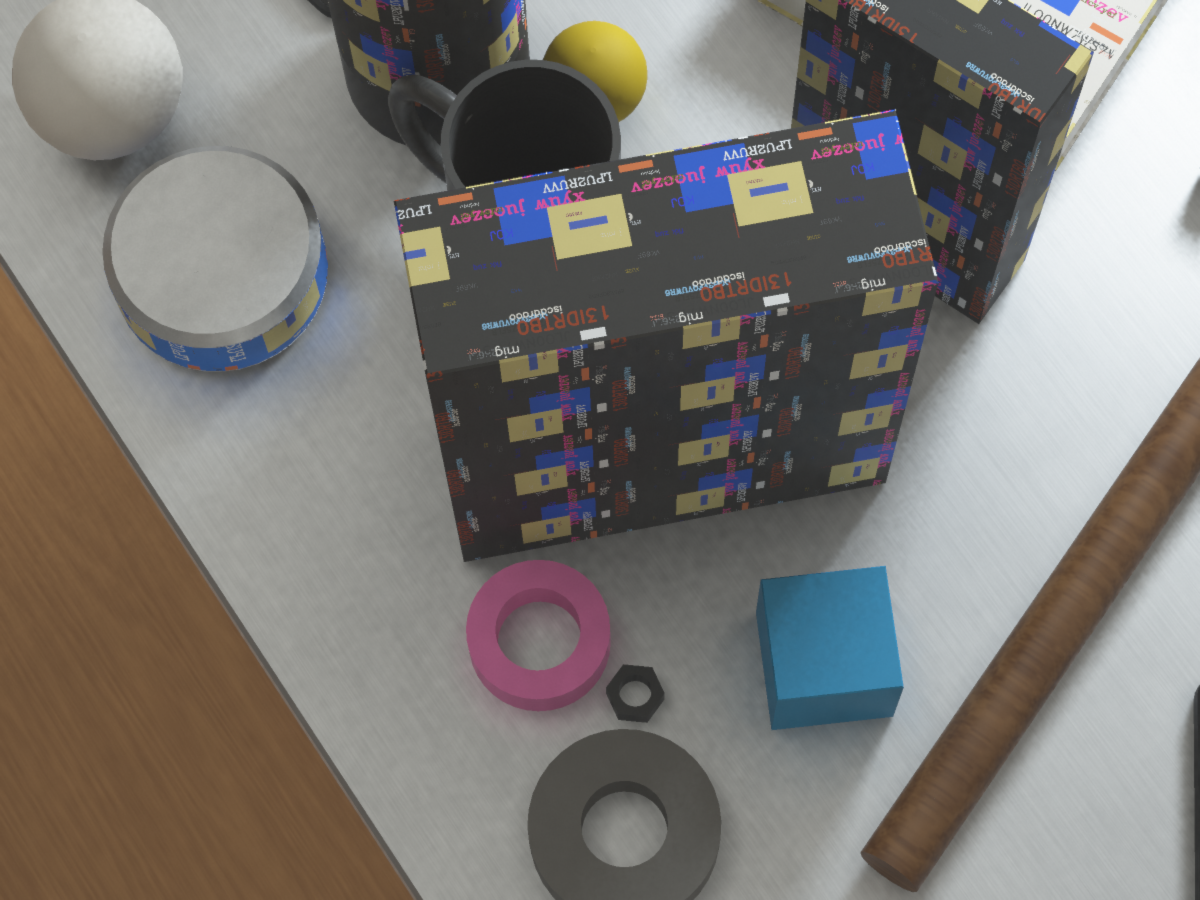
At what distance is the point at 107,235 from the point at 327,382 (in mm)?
103

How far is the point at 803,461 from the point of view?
41.64 inches

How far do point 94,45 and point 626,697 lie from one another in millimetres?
323

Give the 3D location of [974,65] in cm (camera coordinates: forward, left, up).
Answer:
(95.8, -12.6, 13.0)

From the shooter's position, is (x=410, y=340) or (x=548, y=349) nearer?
(x=548, y=349)

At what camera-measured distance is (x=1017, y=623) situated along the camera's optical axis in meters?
1.071

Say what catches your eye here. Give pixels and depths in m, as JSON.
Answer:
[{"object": "block", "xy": [828, 647], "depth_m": 1.035}]

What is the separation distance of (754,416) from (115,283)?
267 millimetres

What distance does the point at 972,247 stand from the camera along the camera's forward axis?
1067mm

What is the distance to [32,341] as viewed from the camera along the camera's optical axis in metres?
1.949

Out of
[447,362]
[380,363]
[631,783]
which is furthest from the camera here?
[380,363]

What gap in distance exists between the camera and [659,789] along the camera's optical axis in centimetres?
104.7

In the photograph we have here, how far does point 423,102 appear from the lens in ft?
3.474

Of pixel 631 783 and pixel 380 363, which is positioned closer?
pixel 631 783

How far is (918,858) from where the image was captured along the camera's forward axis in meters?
1.033

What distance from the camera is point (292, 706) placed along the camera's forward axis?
3.543ft

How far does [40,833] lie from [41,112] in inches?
32.97

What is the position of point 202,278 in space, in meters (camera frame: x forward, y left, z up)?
(1.098, 0.153, 0.066)
